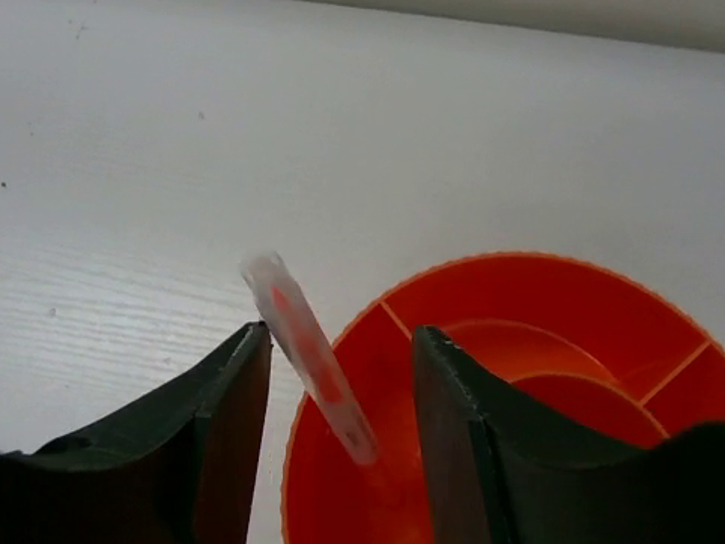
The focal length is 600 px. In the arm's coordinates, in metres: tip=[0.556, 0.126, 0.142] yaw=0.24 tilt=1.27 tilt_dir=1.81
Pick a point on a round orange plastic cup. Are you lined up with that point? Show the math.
Round orange plastic cup: pixel (539, 262)
Going straight down, the gripper lands at: (345, 417)
Gap right in the picture ≈ 0.067 m
Gap up in the picture ≈ 0.036 m
Picture right, in the arm's axes = (cos(yaw), sin(yaw)) = (cos(0.24), sin(0.24)) = (0.971, 0.238)
Picture up, in the arm's axes = (-sin(yaw), cos(yaw)) = (-0.238, 0.971)
Move = gap right × picture right + gap up × picture up = 0.067 × (0.971, 0.238) + 0.036 × (-0.238, 0.971) = (0.056, 0.051) m
Target = tip + move = (0.556, 0.126) + (0.056, 0.051) = (0.612, 0.177) m
Length of the move = √(0.056² + 0.051²) = 0.076 m
Lined up (within 0.02 m)? 0.076 ≥ 0.02, so no
